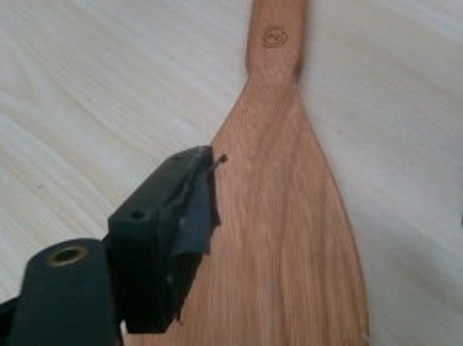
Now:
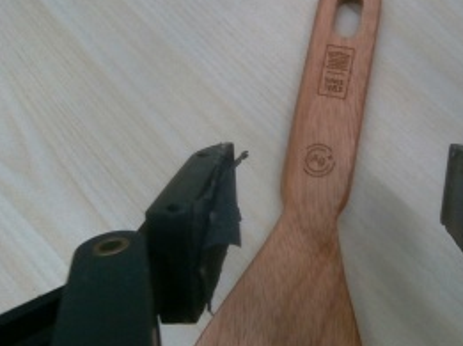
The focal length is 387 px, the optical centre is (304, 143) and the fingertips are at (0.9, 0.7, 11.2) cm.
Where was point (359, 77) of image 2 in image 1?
out of view
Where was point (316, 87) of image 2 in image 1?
out of view
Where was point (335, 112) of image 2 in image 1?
[283, 4]
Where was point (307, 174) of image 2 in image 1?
[266, 47]
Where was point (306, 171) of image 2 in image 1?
[264, 45]
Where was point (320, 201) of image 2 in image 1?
[278, 63]
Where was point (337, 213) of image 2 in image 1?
[296, 72]
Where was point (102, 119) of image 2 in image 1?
[94, 49]
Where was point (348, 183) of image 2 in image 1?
[300, 48]
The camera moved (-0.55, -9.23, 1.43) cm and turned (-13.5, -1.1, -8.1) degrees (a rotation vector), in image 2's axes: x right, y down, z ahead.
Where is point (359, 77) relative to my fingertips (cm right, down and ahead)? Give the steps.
In image 1: out of view, so can't triangulate
Depth by eye ~ 14.6 cm
Right of the camera = (x - centre x) * depth / focal length = (359 - 304) * 14.6 / 387 = 2.1 cm
Down from the camera = (y - centre y) * depth / focal length = (77 - 143) * 14.6 / 387 = -2.5 cm
Offset = (right, down, depth) - fingertips = (2.1, -2.5, 14.6) - (0.9, 0.7, 11.2) = (1.2, -3.2, 3.4) cm
Is that point where the fingertips would close? no
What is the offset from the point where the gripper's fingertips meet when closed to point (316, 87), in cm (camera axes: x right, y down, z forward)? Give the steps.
In image 1: out of view, so can't triangulate
Depth by eye ~ 14.6 cm
Right of the camera = (x - centre x) * depth / focal length = (316 - 304) * 14.6 / 387 = 0.5 cm
Down from the camera = (y - centre y) * depth / focal length = (87 - 143) * 14.6 / 387 = -2.1 cm
Offset = (right, down, depth) - fingertips = (0.5, -2.1, 14.6) - (0.9, 0.7, 11.2) = (-0.4, -2.8, 3.4) cm
Is that point where the fingertips would close? no
